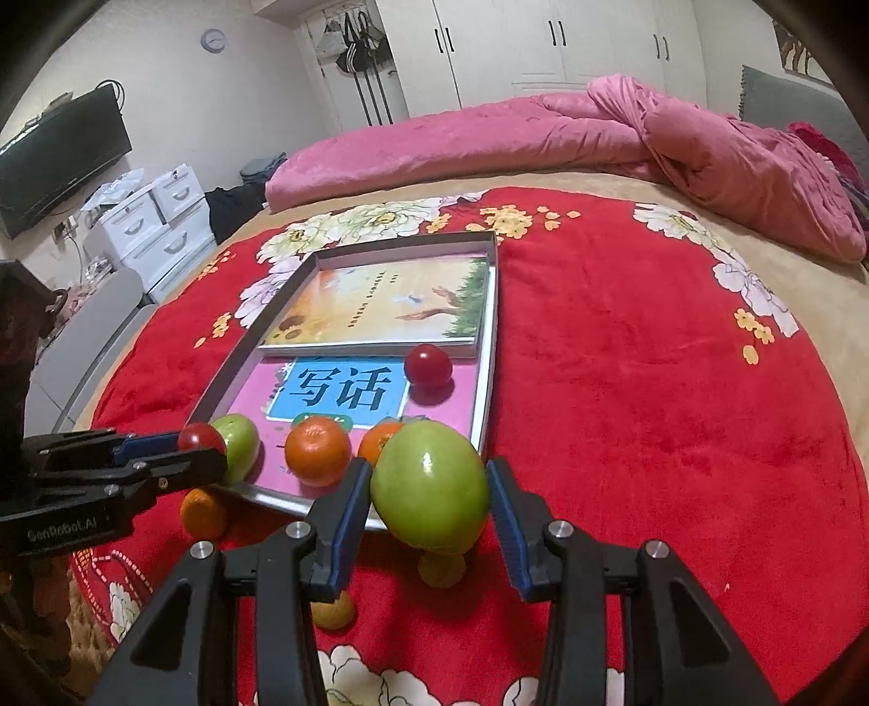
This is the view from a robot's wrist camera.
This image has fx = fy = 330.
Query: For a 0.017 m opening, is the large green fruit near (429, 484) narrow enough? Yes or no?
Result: No.
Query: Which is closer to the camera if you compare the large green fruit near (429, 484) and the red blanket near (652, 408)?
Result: large green fruit
